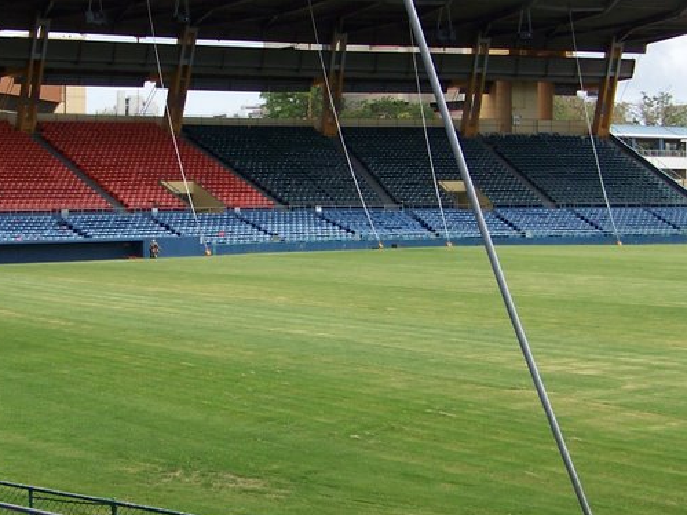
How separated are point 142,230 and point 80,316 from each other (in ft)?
87.9

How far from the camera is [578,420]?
19.4 m

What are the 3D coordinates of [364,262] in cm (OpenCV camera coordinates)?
(85, 20, 5342)

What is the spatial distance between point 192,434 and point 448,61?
193 feet

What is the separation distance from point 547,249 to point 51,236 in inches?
910

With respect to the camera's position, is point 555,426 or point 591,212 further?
point 591,212

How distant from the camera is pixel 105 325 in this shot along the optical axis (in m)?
30.9

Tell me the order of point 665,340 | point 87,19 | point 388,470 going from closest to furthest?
point 388,470 → point 665,340 → point 87,19

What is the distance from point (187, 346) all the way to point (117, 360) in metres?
2.11

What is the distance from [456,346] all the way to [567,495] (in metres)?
12.1

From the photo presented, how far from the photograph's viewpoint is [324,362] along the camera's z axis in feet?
82.1

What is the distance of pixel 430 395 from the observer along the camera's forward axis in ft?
70.5

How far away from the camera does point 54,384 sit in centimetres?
2276

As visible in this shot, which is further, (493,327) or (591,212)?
(591,212)

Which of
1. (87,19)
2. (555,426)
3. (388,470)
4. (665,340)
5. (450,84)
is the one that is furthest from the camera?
(450,84)

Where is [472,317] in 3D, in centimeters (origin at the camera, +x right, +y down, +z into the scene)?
(327, 151, 3264)

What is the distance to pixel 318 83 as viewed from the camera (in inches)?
2950

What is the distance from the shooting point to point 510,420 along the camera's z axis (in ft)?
63.8

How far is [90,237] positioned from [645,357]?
1433 inches

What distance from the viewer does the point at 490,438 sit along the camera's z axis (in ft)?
59.8

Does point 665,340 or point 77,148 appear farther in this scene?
point 77,148

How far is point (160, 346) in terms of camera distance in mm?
27268

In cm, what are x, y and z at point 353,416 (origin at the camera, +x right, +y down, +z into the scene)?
(15, 245, 1981)
